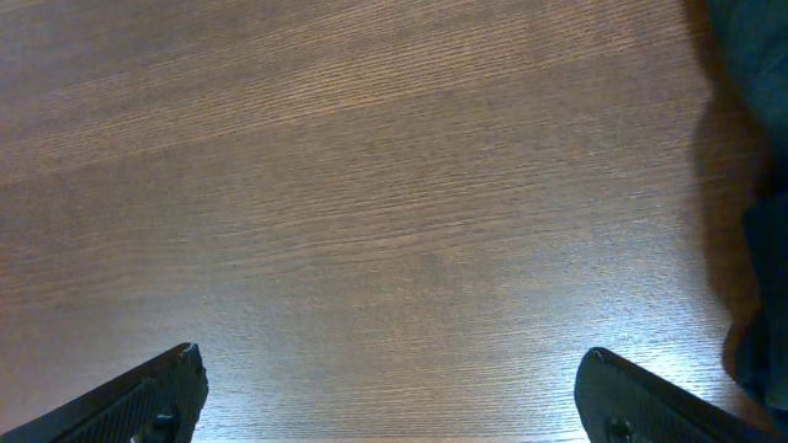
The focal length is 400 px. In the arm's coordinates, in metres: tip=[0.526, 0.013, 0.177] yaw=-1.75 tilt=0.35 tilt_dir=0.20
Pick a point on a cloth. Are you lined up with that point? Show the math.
Cloth: at (747, 20)
Where the gripper would land: (428, 243)
Error right in the picture ≈ 0.175 m
Error up in the picture ≈ 0.133 m
Picture right, in the arm's axes = (cos(yaw), sin(yaw)) = (cos(-1.75), sin(-1.75)) = (-0.178, -0.984)
Picture up, in the arm's axes = (-sin(yaw), cos(yaw)) = (0.984, -0.178)
Move = error right × picture right + error up × picture up = 0.175 × (-0.178, -0.984) + 0.133 × (0.984, -0.178) = (0.100, -0.196) m
Goal = tip + move = (0.526, 0.013) + (0.100, -0.196) = (0.626, -0.183) m
Distance to move = √(0.100² + (-0.196)²) = 0.220 m
Lined up (within 0.02 m)? 0.220 ≥ 0.02, so no
